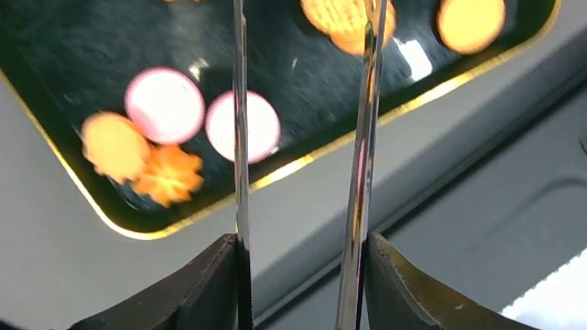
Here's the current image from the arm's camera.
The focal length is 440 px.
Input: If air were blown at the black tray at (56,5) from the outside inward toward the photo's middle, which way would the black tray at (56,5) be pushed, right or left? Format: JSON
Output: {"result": "right"}
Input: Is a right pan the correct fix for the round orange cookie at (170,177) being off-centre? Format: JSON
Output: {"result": "no"}
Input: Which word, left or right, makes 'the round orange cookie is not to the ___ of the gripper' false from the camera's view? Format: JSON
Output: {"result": "left"}
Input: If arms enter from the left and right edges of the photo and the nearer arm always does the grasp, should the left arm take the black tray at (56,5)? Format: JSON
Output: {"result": "yes"}
